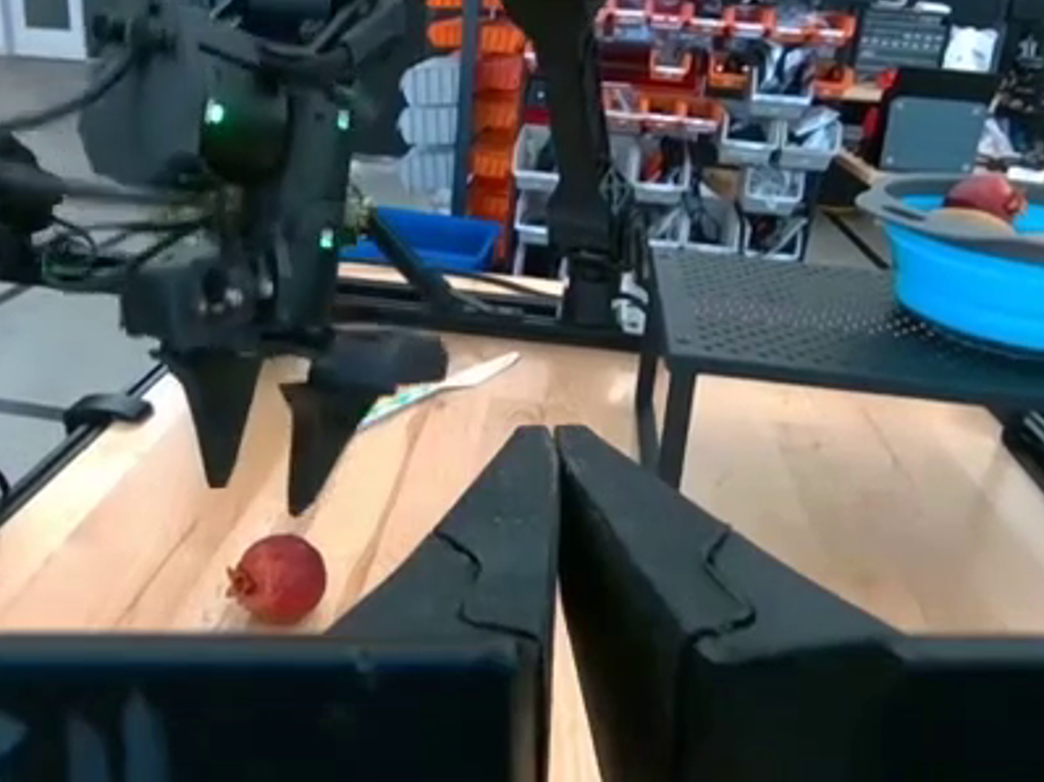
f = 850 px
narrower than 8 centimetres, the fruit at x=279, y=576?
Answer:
yes
